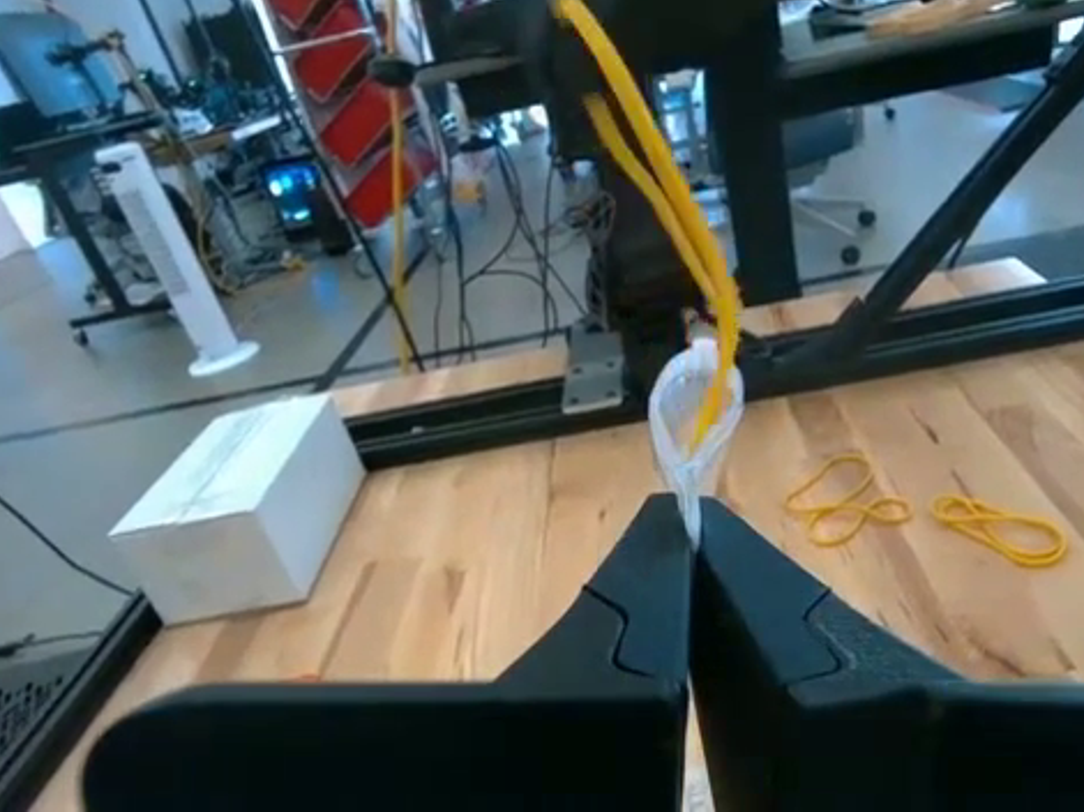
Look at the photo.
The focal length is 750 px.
**depth of the white box at pixel [224, 536]
A rough figure will do.**
47 cm

**the white box at pixel [224, 536] how wide
A rough figure will do.**
18 cm

